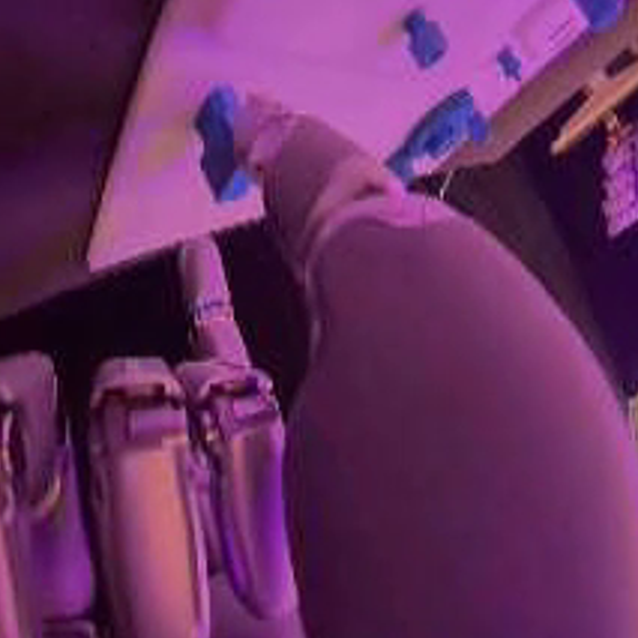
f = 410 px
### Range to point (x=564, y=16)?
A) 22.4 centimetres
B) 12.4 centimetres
A

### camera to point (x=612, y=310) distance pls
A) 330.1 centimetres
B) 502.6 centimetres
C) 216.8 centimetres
C

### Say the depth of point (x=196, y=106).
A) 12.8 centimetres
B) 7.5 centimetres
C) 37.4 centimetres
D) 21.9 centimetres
A

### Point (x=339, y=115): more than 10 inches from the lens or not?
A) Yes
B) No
B

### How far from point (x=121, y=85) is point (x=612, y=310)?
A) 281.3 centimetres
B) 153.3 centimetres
A

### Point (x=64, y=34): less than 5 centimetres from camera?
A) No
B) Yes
A

